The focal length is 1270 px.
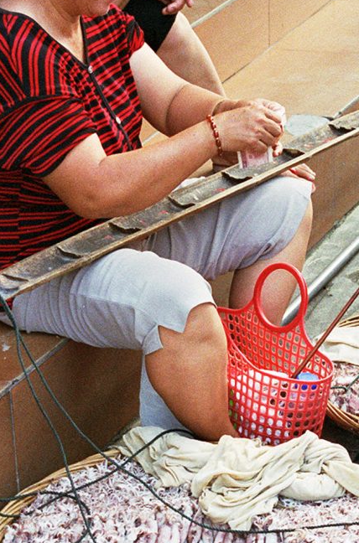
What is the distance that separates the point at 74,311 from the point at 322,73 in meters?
2.03

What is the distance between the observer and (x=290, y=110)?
13.3ft

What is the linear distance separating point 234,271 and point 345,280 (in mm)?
852

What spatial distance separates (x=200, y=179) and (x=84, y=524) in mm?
916

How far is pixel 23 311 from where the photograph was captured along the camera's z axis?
2713 millimetres

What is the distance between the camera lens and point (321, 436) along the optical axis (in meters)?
2.98

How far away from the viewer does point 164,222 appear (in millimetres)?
2683

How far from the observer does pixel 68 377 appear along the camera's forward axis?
109 inches

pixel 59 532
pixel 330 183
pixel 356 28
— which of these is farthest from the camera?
pixel 356 28

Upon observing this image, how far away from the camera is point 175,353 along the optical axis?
2.52 meters

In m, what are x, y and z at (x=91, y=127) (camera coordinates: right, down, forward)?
(-0.17, -0.29, 2.51)

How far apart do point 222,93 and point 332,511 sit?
1.40 metres

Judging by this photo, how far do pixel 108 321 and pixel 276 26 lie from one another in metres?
2.38

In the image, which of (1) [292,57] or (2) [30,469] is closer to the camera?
(2) [30,469]

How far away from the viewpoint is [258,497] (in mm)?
2449

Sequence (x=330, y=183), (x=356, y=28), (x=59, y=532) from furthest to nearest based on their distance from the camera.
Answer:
(x=356, y=28) → (x=330, y=183) → (x=59, y=532)

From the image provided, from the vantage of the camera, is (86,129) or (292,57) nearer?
(86,129)

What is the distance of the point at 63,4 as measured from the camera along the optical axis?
2.56 metres

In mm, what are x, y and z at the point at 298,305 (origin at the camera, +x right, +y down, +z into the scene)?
(324, 93, 3461)

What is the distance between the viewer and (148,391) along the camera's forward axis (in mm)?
2703

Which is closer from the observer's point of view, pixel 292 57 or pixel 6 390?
pixel 6 390

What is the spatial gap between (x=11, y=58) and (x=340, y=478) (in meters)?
1.05

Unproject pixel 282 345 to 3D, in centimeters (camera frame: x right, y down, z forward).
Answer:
(23, 17, 285)
